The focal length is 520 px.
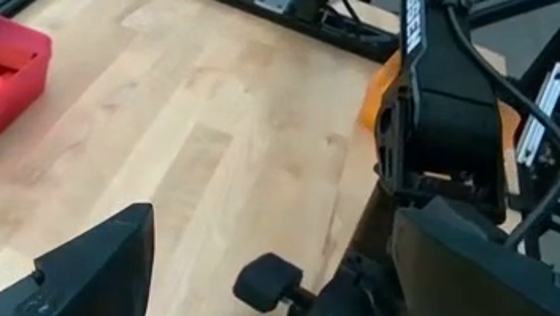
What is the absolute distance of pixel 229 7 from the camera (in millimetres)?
835

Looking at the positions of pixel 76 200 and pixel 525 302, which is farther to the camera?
pixel 76 200

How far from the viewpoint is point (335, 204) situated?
1.987 ft

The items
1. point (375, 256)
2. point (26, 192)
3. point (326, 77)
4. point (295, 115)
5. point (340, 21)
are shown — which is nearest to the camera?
point (375, 256)

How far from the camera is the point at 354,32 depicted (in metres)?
0.857

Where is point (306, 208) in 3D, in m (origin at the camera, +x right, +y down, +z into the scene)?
(0.029, 0.057, 0.587)

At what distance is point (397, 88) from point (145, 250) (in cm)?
28.6

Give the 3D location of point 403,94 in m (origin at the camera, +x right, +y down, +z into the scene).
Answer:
(0.081, -0.042, 0.349)

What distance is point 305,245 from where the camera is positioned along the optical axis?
551 millimetres

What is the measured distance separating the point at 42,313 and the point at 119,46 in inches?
26.75

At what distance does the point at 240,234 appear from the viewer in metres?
0.536

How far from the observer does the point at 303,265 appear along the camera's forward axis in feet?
1.749

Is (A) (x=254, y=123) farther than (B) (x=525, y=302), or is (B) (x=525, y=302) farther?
(A) (x=254, y=123)

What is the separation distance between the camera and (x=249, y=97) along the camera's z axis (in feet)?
2.272

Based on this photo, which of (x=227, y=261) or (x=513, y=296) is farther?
(x=227, y=261)

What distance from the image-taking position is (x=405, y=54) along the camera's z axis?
370 millimetres

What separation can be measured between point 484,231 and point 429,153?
2.26 inches

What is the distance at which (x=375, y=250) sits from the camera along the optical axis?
367 millimetres

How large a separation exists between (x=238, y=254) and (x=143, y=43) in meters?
0.353

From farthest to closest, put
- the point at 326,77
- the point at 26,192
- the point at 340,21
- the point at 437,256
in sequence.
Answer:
the point at 340,21 > the point at 326,77 > the point at 26,192 > the point at 437,256

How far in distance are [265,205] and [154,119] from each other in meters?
0.172

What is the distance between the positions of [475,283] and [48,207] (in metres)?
0.485

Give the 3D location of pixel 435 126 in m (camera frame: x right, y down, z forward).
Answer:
(0.097, -0.020, 0.337)
